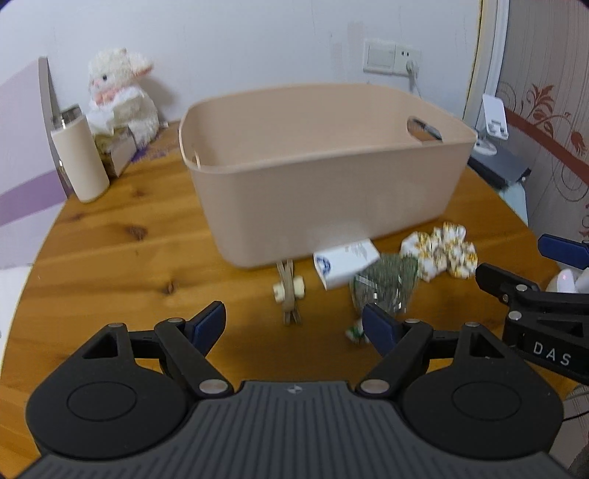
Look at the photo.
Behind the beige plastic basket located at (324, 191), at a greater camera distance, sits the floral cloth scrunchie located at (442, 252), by 4.5 cm.
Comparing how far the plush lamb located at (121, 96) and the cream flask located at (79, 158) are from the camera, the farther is the plush lamb.
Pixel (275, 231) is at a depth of 21.9 cm.
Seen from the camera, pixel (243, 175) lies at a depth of 17.1 cm.
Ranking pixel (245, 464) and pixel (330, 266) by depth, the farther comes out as pixel (330, 266).
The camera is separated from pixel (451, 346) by 8.4 cm.
